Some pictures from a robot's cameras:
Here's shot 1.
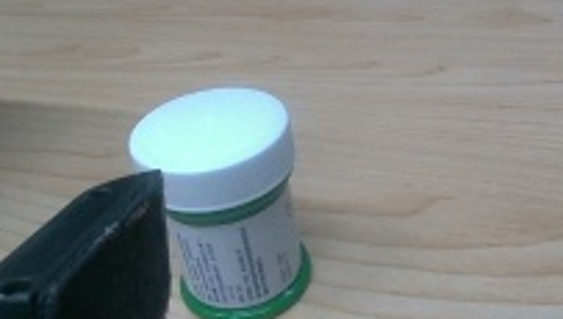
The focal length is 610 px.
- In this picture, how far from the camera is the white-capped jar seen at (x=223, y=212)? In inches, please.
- 5.8 in
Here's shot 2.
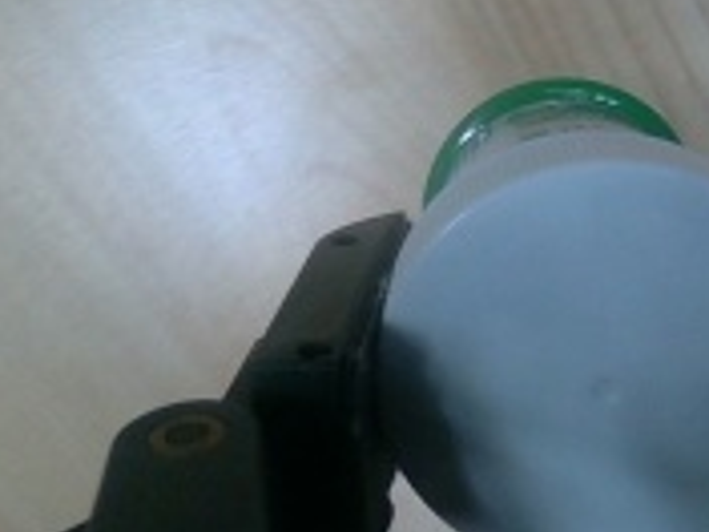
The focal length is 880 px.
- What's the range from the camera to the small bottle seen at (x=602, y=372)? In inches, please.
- 2.9 in
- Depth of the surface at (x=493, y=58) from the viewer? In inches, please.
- 6.6 in
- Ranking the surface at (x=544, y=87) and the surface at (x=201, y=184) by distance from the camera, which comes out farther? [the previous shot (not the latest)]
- the surface at (x=544, y=87)
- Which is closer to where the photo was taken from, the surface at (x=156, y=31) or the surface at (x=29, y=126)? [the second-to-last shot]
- the surface at (x=29, y=126)
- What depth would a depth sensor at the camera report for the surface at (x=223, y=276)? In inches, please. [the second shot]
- 7.5 in
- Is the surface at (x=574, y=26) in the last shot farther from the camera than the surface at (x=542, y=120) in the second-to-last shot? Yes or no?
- no
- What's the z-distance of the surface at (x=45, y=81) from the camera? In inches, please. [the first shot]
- 12.8 in
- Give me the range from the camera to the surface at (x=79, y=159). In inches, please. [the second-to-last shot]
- 10.1 in
